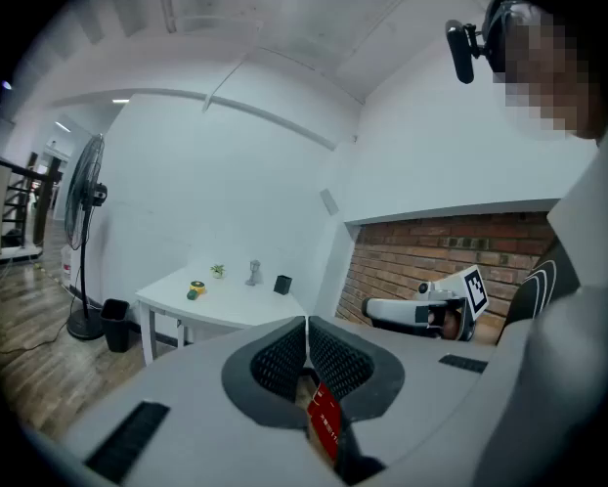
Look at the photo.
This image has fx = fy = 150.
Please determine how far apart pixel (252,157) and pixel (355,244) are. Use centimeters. 106.0 cm
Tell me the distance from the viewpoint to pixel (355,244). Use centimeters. 114.8 cm
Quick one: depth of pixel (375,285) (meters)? 0.845 m
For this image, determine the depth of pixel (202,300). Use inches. 21.6 in
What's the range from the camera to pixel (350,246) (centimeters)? 115.5 cm
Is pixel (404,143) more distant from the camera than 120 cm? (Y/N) N
